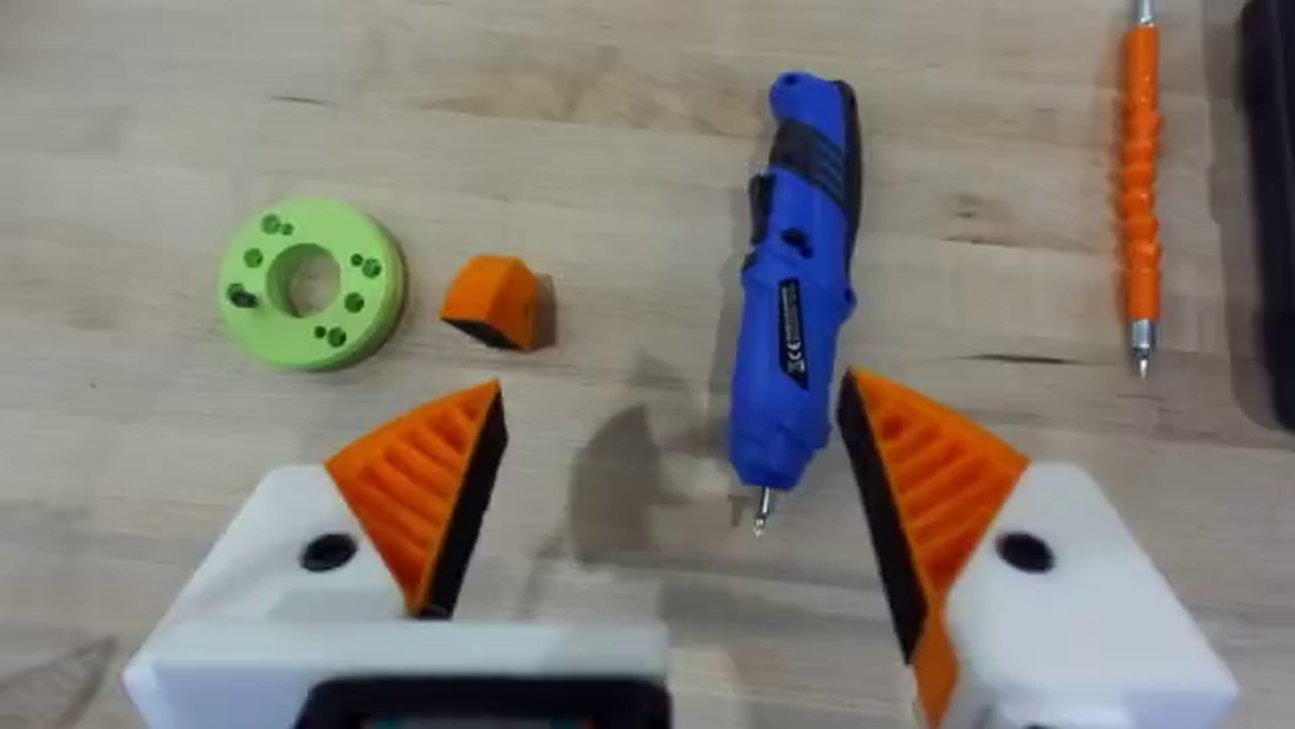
Side to side, the width of the green disc near (308, 229) is about 9 cm.
The blue screwdriver near (806, 191) has a depth from the camera of 36 cm.
The distance from the blue screwdriver near (806, 191) to the green disc near (308, 229) is 25 cm.
